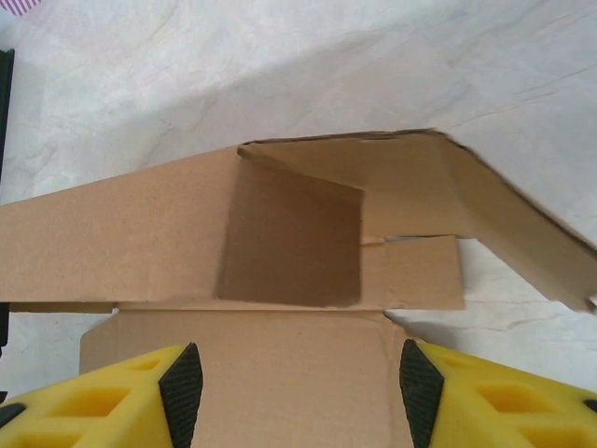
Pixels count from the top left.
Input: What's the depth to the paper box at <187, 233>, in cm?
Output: 11.5
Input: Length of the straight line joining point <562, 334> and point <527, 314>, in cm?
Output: 1.8
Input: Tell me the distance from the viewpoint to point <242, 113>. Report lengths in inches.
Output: 12.7
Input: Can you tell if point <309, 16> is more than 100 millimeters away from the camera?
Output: yes
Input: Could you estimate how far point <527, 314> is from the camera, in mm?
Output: 207
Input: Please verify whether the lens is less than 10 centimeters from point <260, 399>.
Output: no
